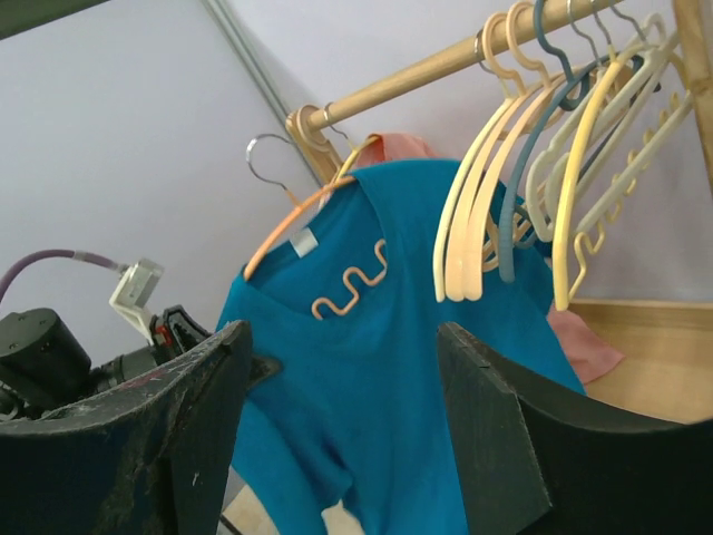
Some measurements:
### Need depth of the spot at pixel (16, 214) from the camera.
Roughly 750 mm from the viewpoint.

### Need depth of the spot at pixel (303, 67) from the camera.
Roughly 964 mm from the viewpoint.

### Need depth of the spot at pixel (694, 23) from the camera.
Roughly 347 mm from the viewpoint.

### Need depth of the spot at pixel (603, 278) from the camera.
Roughly 863 mm from the viewpoint.

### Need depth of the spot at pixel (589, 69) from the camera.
Roughly 441 mm from the viewpoint.

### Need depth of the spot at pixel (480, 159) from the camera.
Roughly 440 mm from the viewpoint.

